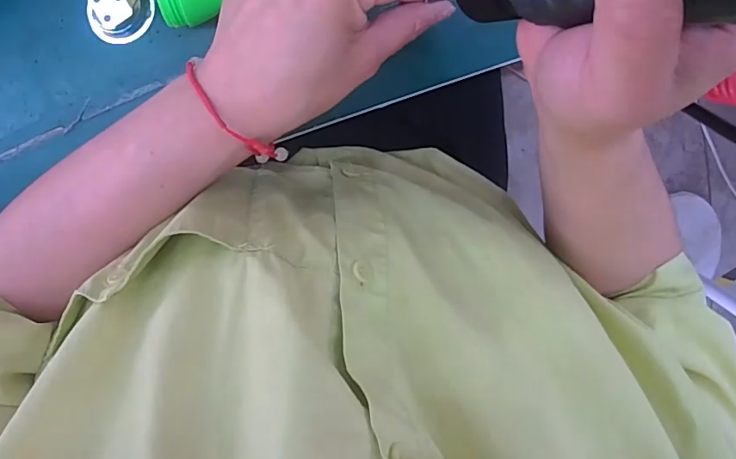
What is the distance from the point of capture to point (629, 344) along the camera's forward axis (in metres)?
0.230

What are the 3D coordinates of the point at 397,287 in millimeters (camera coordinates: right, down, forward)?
(12, 24, 220)

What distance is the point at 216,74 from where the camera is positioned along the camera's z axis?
0.201 metres

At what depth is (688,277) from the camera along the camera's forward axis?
0.265 m

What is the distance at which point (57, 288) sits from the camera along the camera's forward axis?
214mm

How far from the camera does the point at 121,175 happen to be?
20.6cm

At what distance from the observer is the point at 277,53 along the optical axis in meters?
0.188

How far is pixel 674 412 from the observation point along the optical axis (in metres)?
0.200

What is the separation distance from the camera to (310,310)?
0.203 m

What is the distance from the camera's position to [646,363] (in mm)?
220
